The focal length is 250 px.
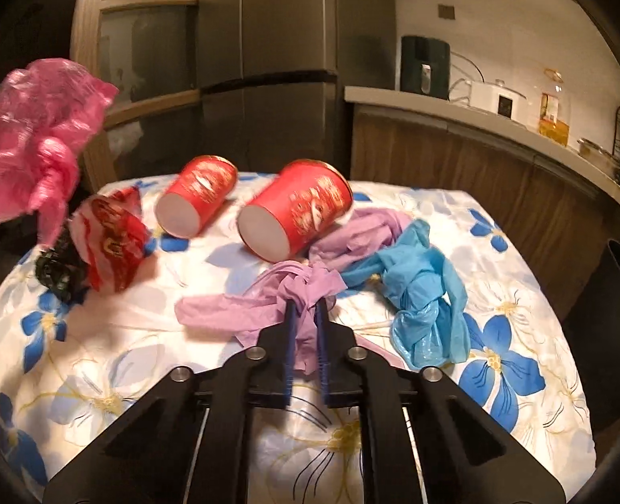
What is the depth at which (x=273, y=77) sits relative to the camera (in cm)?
65.6

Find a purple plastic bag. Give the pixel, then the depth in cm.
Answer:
(267, 307), 13.9 cm

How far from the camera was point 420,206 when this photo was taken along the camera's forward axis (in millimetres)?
321

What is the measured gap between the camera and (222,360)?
124 millimetres

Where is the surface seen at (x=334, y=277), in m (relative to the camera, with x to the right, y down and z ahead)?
(0.014, 0.014, 0.135)

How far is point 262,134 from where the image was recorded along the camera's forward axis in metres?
0.814

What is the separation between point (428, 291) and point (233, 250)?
155 millimetres

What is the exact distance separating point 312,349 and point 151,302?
5.01 inches

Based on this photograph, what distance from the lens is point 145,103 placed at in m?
0.745

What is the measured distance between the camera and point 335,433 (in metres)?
0.092

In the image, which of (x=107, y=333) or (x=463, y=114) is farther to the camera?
(x=463, y=114)

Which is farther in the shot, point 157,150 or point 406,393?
point 157,150

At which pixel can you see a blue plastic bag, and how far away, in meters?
(424,291), 0.125 meters

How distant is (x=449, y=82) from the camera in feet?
2.389

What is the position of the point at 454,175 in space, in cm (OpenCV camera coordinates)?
(44.4, -23.0, 62.6)

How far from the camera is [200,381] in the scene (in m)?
0.070

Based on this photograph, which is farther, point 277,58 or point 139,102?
point 139,102

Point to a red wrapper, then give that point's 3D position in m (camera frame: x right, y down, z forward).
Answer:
(111, 244), at (-0.151, -0.005, 0.140)

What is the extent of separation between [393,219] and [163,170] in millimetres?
1229

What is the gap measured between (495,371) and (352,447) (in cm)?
10.6
